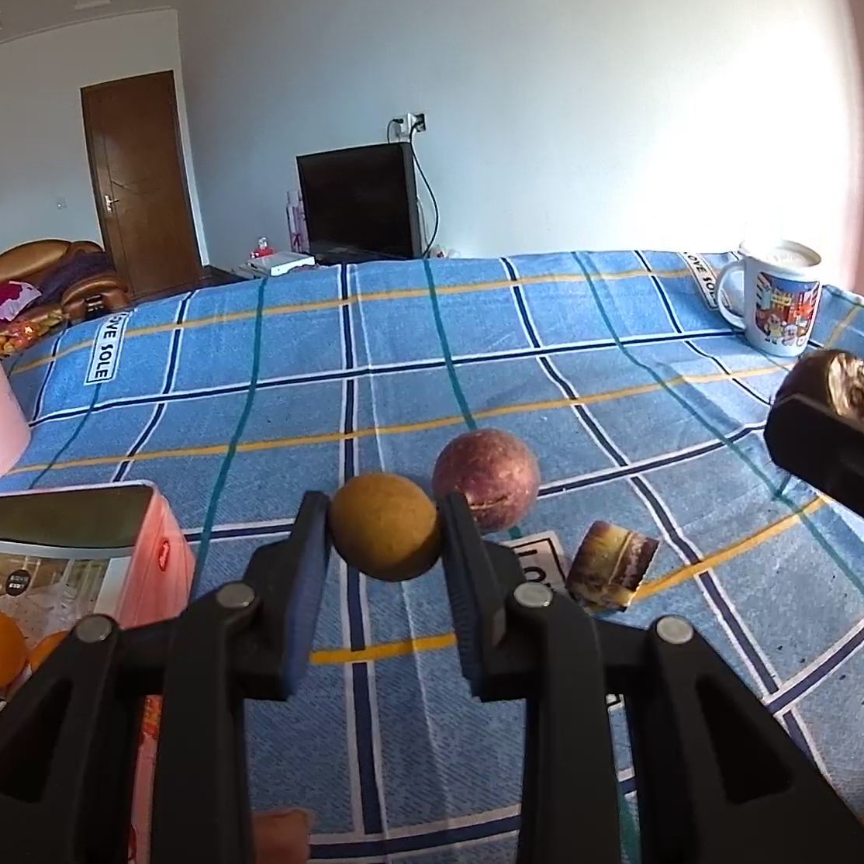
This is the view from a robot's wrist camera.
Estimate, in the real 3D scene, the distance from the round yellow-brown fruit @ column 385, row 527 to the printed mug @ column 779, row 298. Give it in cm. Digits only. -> 43.0
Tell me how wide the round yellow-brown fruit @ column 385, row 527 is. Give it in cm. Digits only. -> 2.5
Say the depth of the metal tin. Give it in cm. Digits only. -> 20.3
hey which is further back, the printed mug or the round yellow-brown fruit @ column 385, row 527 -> printed mug
